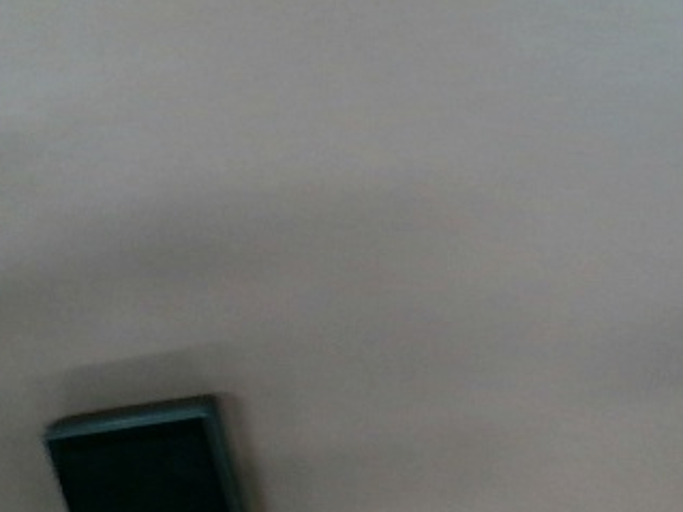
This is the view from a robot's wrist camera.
depth of the surface at (x=11, y=461)
[centimetres]
=> 35.3 cm
From the camera, how far is the surface at (x=384, y=504)? [centimetres]
=> 33.2 cm
depth of the surface at (x=604, y=266)
[centimetres]
=> 30.2 cm
I'd like the distance from the camera to the surface at (x=272, y=232). [centimetres]
=> 31.7 cm
Measure how far the surface at (x=37, y=78) and the surface at (x=272, y=232) are from each other. [centimetres]
=> 10.3 cm
How far is the surface at (x=384, y=504) away from the surface at (x=247, y=266)? [centimetres]
=> 11.2 cm
